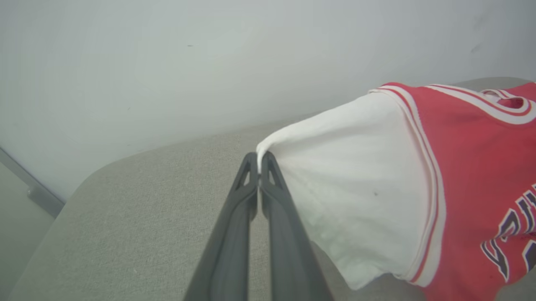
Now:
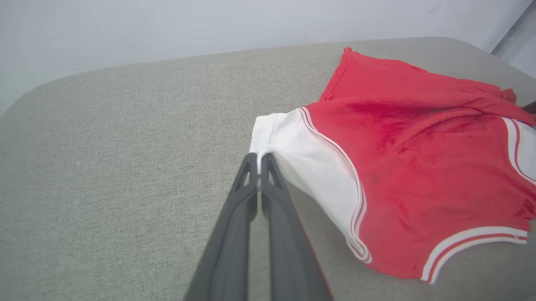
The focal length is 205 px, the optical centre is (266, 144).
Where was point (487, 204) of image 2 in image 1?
out of view
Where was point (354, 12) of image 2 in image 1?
[390, 66]
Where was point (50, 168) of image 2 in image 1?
[108, 275]
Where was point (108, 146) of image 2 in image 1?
[162, 250]
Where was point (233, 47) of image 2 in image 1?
[271, 113]
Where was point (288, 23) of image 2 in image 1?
[323, 85]
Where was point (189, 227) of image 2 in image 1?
out of view
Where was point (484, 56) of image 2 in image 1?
out of view
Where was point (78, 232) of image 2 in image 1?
out of view
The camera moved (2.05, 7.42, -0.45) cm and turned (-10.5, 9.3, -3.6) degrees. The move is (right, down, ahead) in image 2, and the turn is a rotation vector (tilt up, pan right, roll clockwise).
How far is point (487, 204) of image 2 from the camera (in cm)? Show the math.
In image 1: out of view, so can't triangulate
Estimated depth ≈ 20.9 cm
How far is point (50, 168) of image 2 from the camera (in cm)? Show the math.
In image 1: (108, 275)
Lens distortion: too large to triangulate
Estimated depth ≈ 23.1 cm
